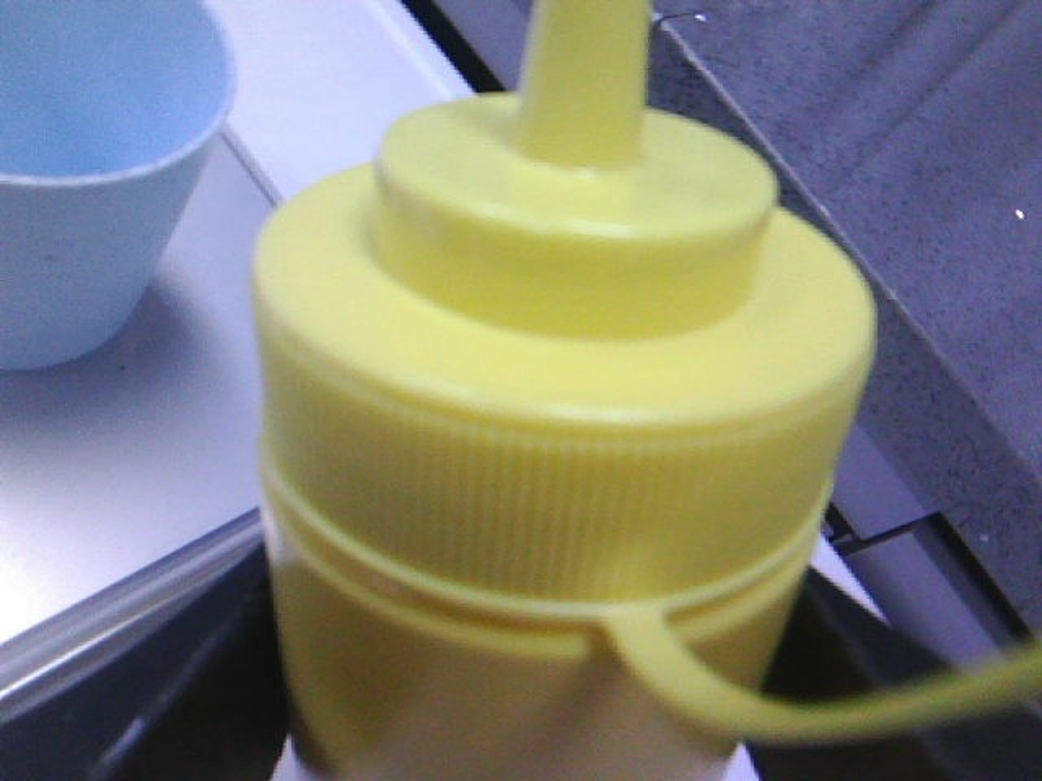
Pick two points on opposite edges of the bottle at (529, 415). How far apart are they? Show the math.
Physical span ≈ 6.0 cm
Endpoints: (266, 484), (874, 325)
Span in the image = √((874 - 266)² + (484 - 325)²) = 628 px
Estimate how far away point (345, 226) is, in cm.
7.8
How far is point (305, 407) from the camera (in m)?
0.068
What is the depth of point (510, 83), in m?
0.385
